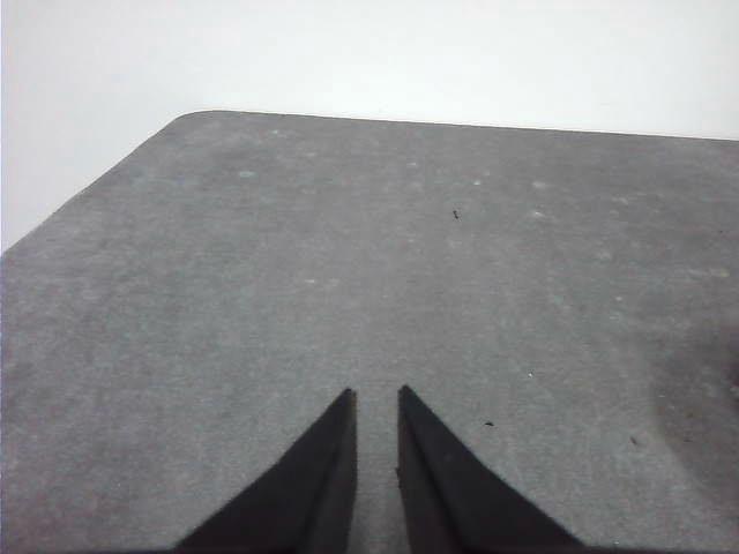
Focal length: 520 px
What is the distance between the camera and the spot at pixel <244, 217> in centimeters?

46.2 cm

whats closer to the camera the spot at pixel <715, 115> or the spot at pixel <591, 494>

the spot at pixel <591, 494>

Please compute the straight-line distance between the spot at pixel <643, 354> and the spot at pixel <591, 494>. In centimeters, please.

12.0 cm

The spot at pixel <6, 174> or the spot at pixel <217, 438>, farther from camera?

the spot at pixel <6, 174>

